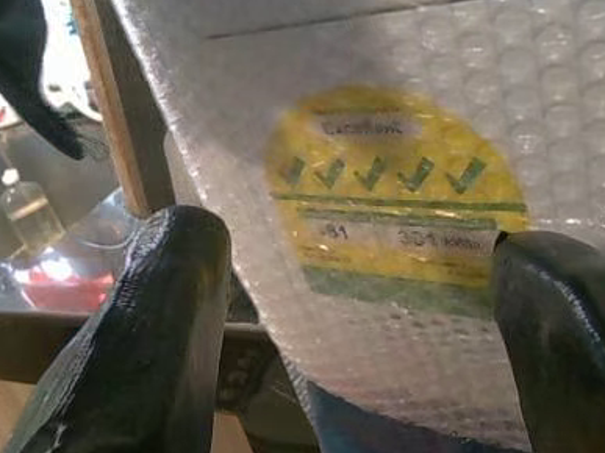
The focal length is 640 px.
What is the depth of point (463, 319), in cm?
19.6
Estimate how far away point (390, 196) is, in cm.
18.1
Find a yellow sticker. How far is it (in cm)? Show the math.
Location: (388, 189)
Opposite edges: (267, 178), (525, 217)
Apparent size = √((525 - 267)² + (217 - 178)²) = 261 px
Physical size ≈ 7.9 cm
Depth = focal length × physical size / apparent size = 640 × 7.9 / 261 = 19.4 cm
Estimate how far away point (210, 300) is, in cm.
8.3
